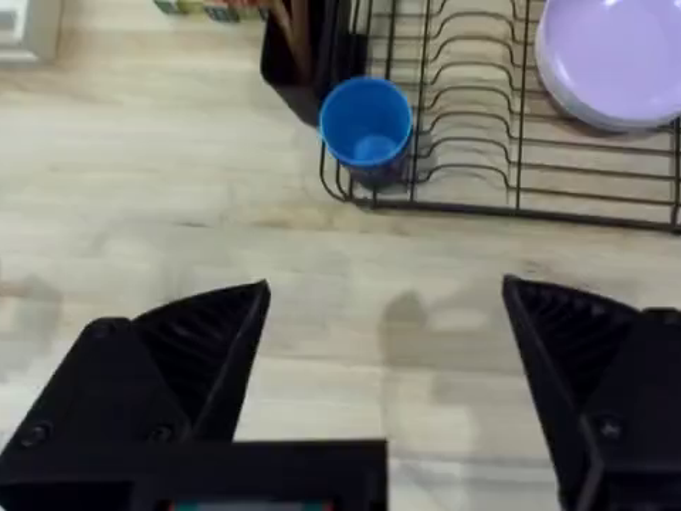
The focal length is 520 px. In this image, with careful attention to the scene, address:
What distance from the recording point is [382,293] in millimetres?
543

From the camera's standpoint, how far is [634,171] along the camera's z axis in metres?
0.53

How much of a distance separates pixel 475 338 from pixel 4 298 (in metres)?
0.51

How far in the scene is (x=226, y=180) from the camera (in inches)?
22.96

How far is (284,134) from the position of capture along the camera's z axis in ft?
1.91

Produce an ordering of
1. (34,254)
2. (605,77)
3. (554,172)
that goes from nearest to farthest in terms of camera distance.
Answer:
(605,77) < (554,172) < (34,254)

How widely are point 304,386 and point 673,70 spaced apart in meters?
0.49

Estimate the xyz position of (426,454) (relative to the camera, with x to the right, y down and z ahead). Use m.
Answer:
(0.086, 0.198, 0.513)

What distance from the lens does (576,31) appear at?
512 millimetres

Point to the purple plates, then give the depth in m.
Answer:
[629, 57], 0.505 m

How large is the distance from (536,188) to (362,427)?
0.31 m

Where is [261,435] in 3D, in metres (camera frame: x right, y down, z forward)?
(-0.079, 0.182, 0.537)

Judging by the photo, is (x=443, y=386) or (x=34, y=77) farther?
(x=34, y=77)

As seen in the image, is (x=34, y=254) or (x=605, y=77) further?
(x=34, y=254)

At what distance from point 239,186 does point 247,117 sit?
3.20 inches

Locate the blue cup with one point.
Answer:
(368,128)

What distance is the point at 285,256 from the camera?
22.12 inches

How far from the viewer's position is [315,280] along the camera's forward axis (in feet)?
1.82

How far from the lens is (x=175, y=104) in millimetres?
606

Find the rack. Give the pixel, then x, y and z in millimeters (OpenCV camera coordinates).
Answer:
(559,135), at (236, -130, 542)
